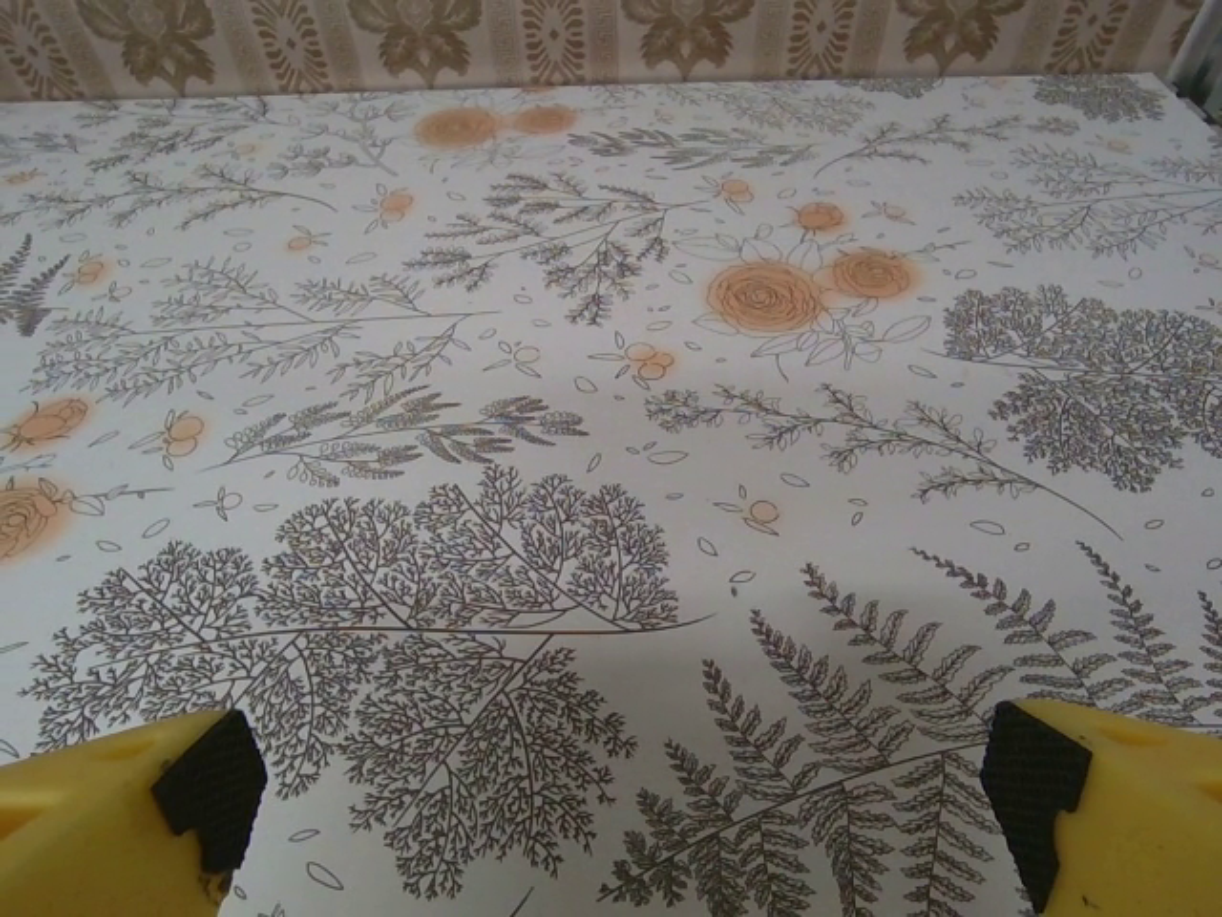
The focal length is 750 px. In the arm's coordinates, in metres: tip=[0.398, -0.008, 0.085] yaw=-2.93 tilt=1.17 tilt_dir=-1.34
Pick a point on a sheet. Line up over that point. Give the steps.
Sheet: at (617, 469)
Going straight down, the gripper lands at: (635, 880)
Gap right in the image: about -0.002 m
Gap up in the image: about 0.105 m
Image right, in the arm's axes = (cos(yaw), sin(yaw)) = (cos(-2.93), sin(-2.93)) = (-0.978, -0.210)
Image up, in the arm's axes = (-sin(yaw), cos(yaw)) = (0.210, -0.978)
Move = gap right * image right + gap up * image up = -0.002 * (-0.978, -0.210) + 0.105 * (0.210, -0.978) = (0.024, -0.102) m
Target = tip + move = (0.398, -0.008) + (0.024, -0.102) = (0.422, -0.110) m
Distance to move = sqrt(0.024^2 + (-0.102)^2) = 0.105 m
Lined up already (within 0.02 m)? 0.105 >= 0.02, so no
